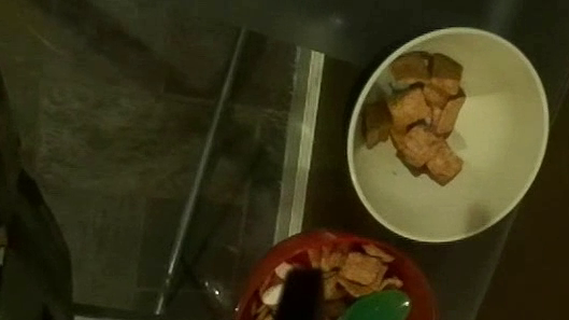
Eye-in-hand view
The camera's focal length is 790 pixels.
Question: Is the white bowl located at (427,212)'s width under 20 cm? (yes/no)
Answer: yes

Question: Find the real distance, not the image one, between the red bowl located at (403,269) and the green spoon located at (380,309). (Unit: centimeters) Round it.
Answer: 3 cm

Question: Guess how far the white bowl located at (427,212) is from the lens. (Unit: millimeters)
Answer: 437 mm

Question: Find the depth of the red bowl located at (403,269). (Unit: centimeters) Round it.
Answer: 45 cm

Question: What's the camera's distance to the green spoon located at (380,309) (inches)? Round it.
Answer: 18 in

